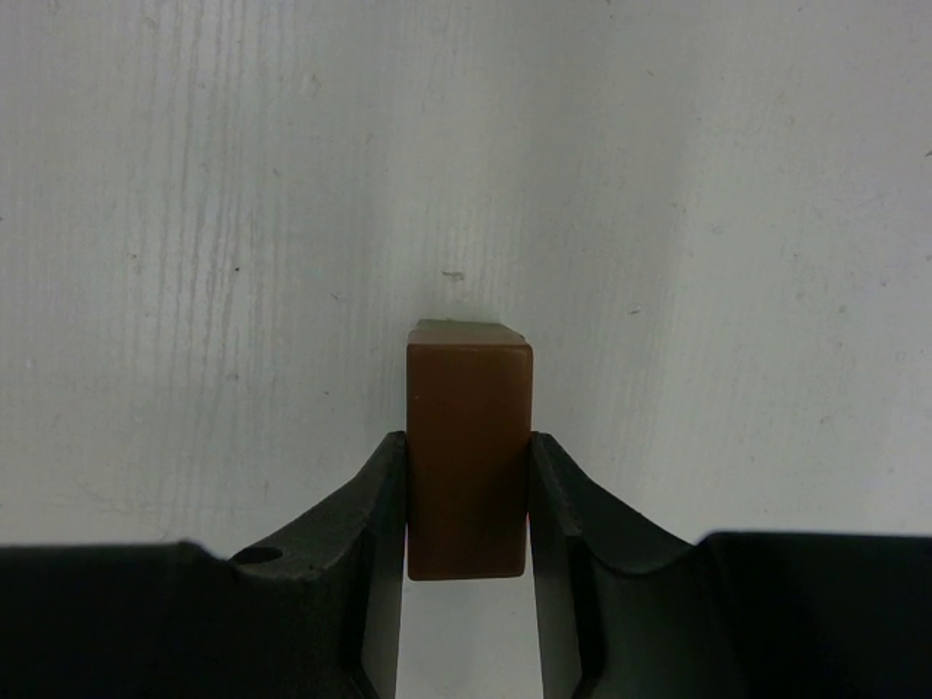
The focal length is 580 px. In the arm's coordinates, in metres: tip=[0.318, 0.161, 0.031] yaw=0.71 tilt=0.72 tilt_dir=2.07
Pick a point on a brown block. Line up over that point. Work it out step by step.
Brown block: at (471, 370)
Going straight down, the gripper lands at: (472, 427)
Error right in the image ~ -0.002 m
Error up in the image ~ 0.018 m
Image right, in the arm's axes = (cos(yaw), sin(yaw)) = (cos(0.71), sin(0.71)) = (0.758, 0.652)
Image up, in the arm's axes = (-sin(yaw), cos(yaw)) = (-0.652, 0.758)
Move = error right * image right + error up * image up = -0.002 * (0.758, 0.652) + 0.018 * (-0.652, 0.758) = (-0.013, 0.012) m
New position = tip + move = (0.318, 0.161) + (-0.013, 0.012) = (0.305, 0.173) m
Length of the move = sqrt((-0.013)**2 + 0.012**2) = 0.018 m
Lined up already (within 0.02 m)? 0.018 < 0.02, so yes
